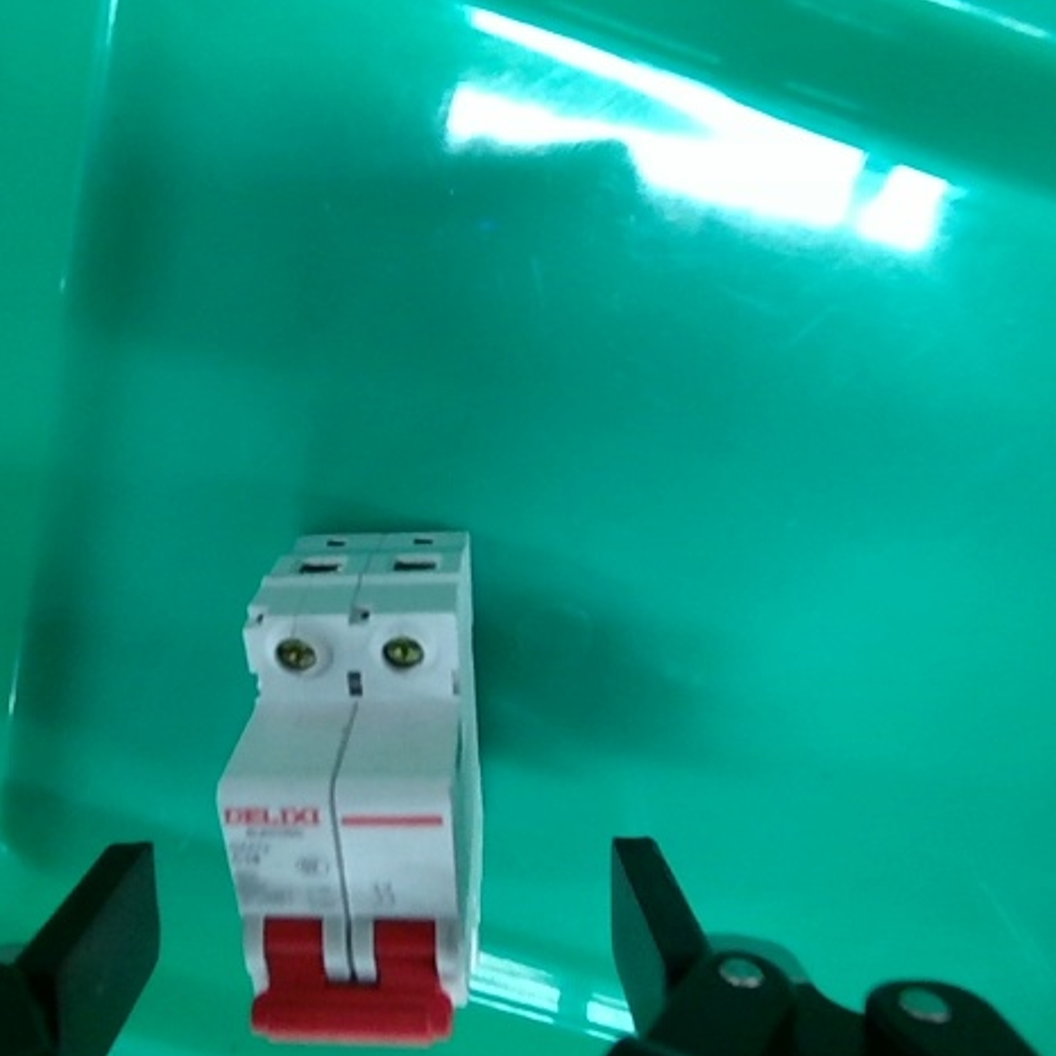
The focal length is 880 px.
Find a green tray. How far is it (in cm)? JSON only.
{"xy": [744, 309], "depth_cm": 16.0}
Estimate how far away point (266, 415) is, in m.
0.175
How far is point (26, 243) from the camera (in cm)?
15.6
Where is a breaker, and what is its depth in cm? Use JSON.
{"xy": [352, 778], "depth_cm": 13.3}
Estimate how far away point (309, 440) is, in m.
0.176
